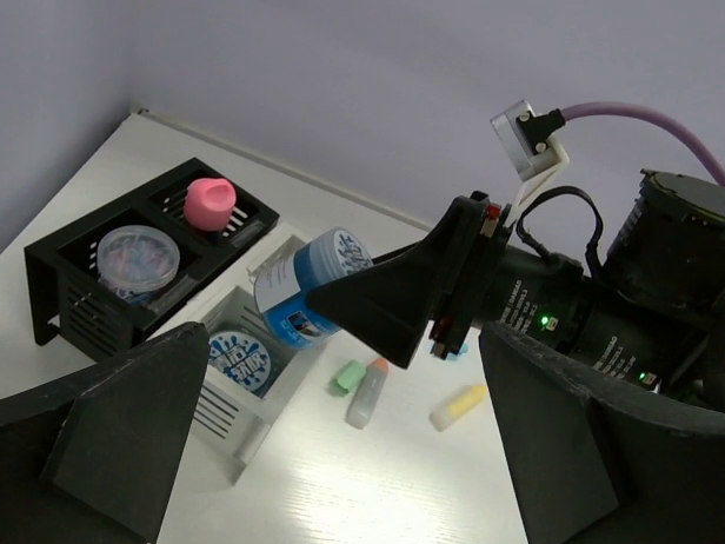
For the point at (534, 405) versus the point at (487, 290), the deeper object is the point at (487, 290).
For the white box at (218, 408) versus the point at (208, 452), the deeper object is the point at (208, 452).
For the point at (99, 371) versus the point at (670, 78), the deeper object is the point at (670, 78).
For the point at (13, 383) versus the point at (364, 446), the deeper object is the point at (364, 446).
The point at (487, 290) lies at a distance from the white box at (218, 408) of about 21.8 cm.
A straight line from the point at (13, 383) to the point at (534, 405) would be 43.6 cm long.
